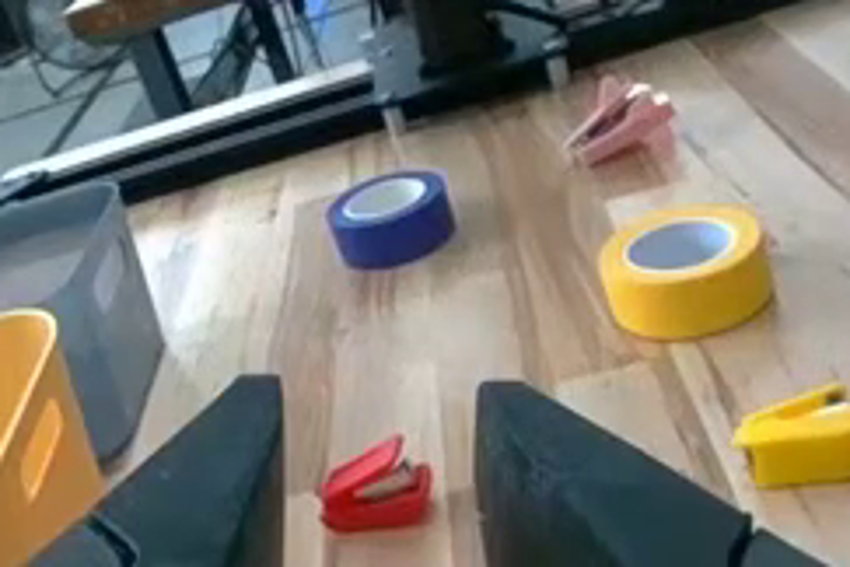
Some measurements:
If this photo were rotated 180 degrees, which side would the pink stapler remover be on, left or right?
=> left
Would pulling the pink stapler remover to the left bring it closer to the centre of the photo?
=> yes
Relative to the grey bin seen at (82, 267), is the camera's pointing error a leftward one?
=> no
